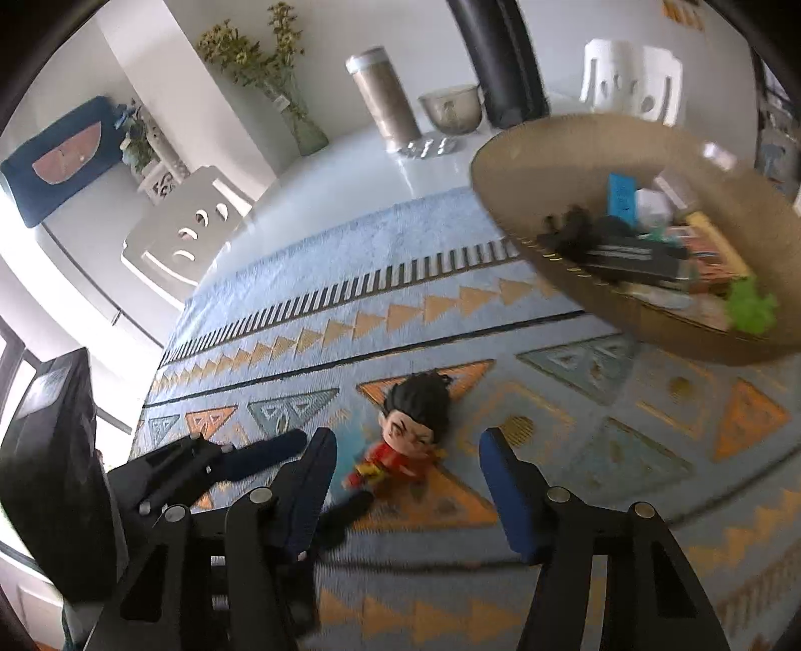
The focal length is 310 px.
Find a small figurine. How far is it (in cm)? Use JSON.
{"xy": [413, 419], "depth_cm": 13.7}
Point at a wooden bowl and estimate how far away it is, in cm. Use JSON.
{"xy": [538, 168], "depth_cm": 19.6}
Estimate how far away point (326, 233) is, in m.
0.33
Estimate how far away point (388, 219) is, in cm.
29.9
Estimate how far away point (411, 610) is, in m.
0.11
